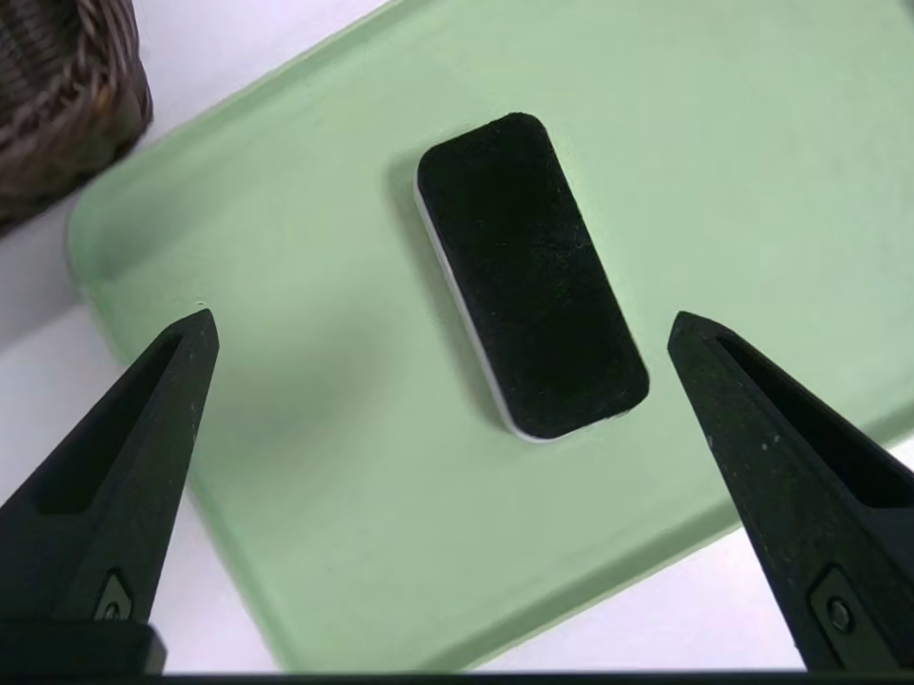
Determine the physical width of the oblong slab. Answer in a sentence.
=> The oblong slab is roughly 5.7 centimeters across.
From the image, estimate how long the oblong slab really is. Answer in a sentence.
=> Physically, the oblong slab is about 12.4 centimeters in length.
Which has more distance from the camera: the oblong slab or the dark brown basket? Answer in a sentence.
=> Of the dark brown basket and the oblong slab, the one farther from the camera is the oblong slab.
